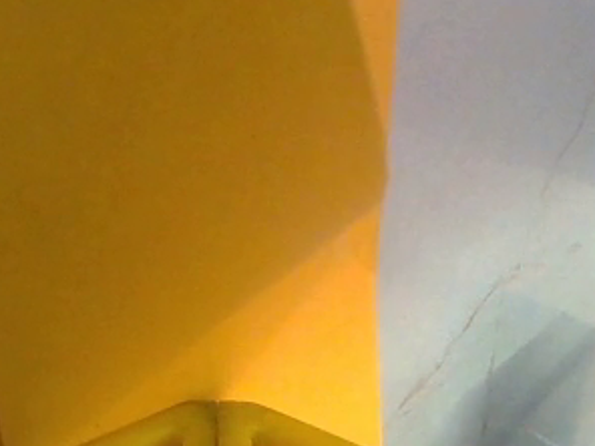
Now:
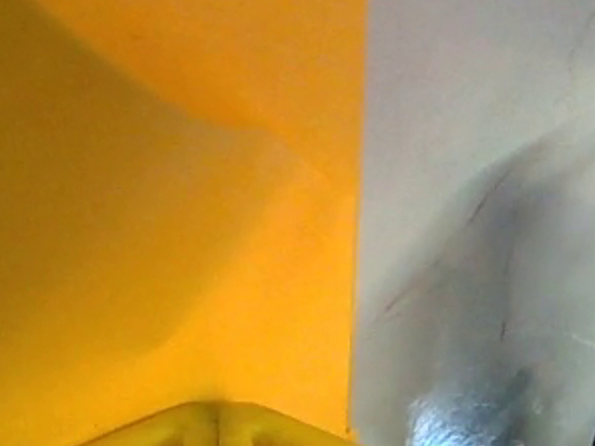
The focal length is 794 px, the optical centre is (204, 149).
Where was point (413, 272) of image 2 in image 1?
[420, 377]
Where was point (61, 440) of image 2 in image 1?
moved
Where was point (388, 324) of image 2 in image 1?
[399, 424]
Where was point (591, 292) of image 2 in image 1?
[555, 393]
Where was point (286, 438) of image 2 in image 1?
on the gripper
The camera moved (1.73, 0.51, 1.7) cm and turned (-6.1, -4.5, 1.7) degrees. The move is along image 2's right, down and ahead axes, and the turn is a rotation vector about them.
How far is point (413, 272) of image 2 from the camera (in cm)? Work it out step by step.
Match in image 1: (420, 377)
Lens distortion: small
With the camera's turn undone = (420, 377) rotated by (6.1, 4.5, -1.7) degrees = (488, 285)
Shift in x = 488 - 413 = 75 px
Pixels from centre = 488 - 204 = 284 px
Depth = (focal length * move right - pixels from centre * move ahead) / shift = (794 * 1.73 - 284 * 1.7) / 75 = (1373.62 - 482.8) / 75 = 890.82 / 75 = 11.9 cm
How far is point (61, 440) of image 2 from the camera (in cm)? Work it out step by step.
Match in image 1: it moved, so can't triangulate
Depth by eye: about 7.7 cm
